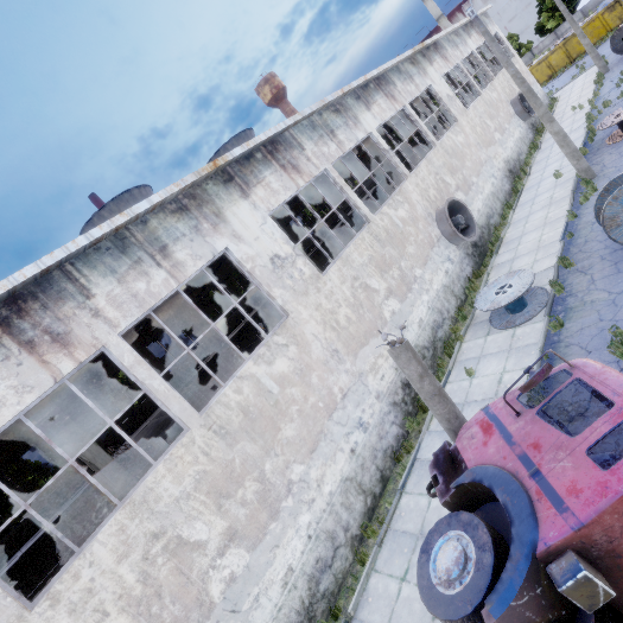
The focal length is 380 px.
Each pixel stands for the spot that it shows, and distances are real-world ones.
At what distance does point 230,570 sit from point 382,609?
3311 millimetres

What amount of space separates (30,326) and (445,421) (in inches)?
316

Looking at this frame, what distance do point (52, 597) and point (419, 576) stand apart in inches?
241

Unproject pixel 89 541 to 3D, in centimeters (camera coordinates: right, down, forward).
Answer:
(-414, 426, 716)

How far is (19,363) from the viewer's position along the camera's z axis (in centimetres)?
718

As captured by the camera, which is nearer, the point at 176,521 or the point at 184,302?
the point at 176,521

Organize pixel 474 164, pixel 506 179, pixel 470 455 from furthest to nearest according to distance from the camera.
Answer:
pixel 506 179
pixel 474 164
pixel 470 455

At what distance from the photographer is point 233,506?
8620 mm

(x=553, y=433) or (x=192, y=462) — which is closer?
(x=553, y=433)

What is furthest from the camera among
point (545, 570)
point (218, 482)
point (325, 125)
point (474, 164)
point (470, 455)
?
point (474, 164)

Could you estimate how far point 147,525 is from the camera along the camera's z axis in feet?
25.0

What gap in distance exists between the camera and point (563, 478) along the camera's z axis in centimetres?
437

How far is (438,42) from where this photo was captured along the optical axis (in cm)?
2393

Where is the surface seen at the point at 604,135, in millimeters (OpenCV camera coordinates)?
(15089, -9099, 19570)

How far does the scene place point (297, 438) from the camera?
9992 millimetres

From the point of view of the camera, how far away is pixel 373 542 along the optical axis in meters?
9.89

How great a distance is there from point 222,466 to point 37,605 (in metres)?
3.69

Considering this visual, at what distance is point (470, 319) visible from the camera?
14688 millimetres

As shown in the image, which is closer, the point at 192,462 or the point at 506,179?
the point at 192,462

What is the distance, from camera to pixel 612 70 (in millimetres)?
28023

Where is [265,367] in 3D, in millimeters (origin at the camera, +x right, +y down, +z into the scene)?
(-1236, 1451, 10086)

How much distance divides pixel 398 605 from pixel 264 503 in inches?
134

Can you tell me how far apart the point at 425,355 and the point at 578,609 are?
980cm
